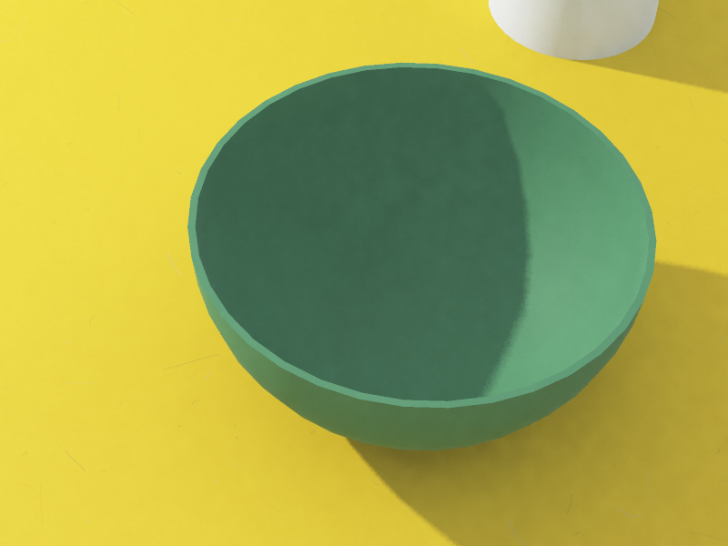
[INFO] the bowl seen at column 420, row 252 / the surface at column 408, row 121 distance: 5.9 centimetres.
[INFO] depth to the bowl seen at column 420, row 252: 71.7 centimetres.
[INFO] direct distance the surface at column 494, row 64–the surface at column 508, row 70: 0.8 centimetres.
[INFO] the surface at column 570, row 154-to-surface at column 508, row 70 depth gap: 12.6 centimetres.
